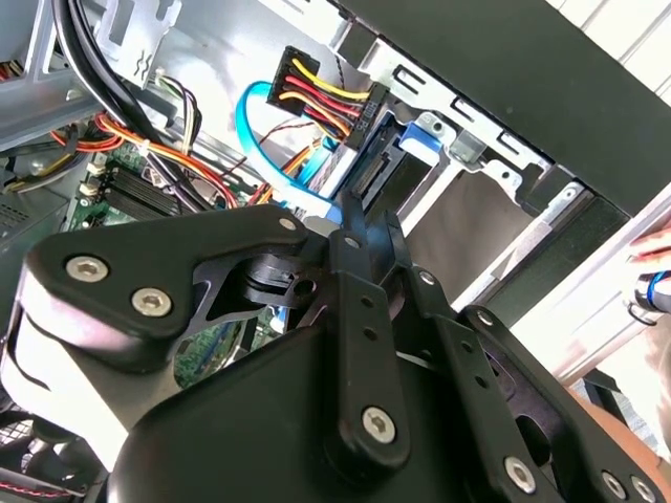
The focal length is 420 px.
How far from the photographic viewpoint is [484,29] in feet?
0.429

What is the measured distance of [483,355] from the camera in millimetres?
95

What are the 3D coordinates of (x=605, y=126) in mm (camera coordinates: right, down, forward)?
(95, -43, 144)

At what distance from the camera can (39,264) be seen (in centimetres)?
6.7

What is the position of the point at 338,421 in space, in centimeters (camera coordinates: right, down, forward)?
(0.1, 2.7, 6.4)

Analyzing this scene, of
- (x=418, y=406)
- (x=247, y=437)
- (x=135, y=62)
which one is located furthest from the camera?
(x=135, y=62)

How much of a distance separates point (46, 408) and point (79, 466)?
0.329 meters

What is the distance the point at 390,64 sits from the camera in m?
0.142

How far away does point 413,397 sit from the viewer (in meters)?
0.084

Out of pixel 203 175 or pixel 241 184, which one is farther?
pixel 241 184

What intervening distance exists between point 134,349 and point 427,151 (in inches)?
5.12

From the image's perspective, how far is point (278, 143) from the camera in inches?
12.96

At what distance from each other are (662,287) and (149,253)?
0.415 metres

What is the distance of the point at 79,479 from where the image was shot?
1.062ft

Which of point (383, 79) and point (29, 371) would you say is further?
point (383, 79)

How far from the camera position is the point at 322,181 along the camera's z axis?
0.671 feet

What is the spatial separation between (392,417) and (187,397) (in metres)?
0.033

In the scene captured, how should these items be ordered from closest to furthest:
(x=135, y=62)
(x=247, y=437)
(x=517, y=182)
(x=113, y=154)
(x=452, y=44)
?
(x=247, y=437), (x=452, y=44), (x=517, y=182), (x=135, y=62), (x=113, y=154)

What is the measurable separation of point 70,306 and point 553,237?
0.167m

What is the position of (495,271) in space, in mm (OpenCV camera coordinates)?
(71, 10, 183)

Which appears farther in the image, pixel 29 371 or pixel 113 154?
pixel 113 154

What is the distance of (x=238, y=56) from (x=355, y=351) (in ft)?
0.922

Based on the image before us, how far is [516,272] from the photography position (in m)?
0.177
